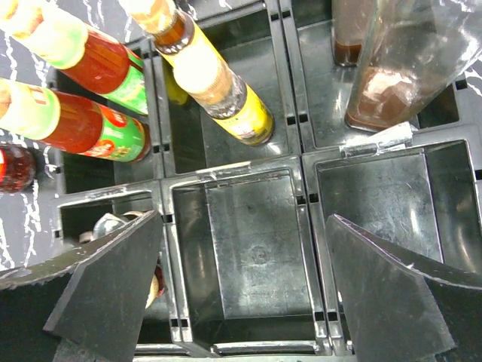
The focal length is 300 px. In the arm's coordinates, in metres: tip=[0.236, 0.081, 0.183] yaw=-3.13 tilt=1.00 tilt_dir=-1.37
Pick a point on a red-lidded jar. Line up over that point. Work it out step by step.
Red-lidded jar: pixel (17, 164)
Going straight down, the gripper lands at: (287, 217)
Gap right in the image ~ -0.335 m
Gap up in the image ~ 0.070 m
Image right, in the arm's axes = (cos(yaw), sin(yaw)) = (cos(-3.13), sin(-3.13)) = (-1.000, -0.012)
Image up, in the arm's axes = (-sin(yaw), cos(yaw)) = (0.012, -1.000)
Move = gap right * image right + gap up * image up = -0.335 * (-1.000, -0.012) + 0.070 * (0.012, -1.000) = (0.336, -0.066) m
Target = tip + move = (0.236, 0.081) + (0.336, -0.066) = (0.572, 0.015) m
Length of the move = sqrt(0.336**2 + (-0.066)**2) = 0.342 m
Lined up to begin with (within 0.02 m)? 0.342 >= 0.02, so no
